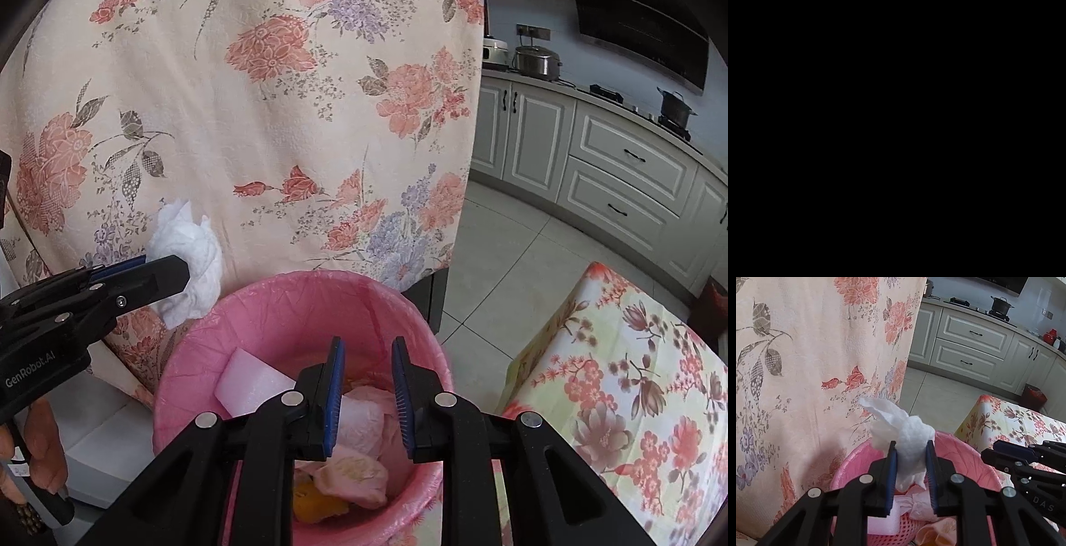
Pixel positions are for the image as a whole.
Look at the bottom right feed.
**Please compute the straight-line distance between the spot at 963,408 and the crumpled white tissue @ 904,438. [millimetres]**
Roughly 1452 mm

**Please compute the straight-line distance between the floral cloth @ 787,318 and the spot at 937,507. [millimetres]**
Roughly 187 mm

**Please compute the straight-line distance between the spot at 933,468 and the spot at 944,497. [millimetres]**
Roughly 21 mm

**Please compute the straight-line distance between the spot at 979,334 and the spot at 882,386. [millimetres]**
Roughly 1400 mm

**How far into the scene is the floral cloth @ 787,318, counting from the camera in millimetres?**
Roughly 119 mm

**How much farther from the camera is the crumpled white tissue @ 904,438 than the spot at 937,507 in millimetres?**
Roughly 51 mm

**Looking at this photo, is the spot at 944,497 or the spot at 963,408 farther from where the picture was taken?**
The spot at 963,408

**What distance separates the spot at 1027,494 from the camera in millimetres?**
Roughly 89 mm

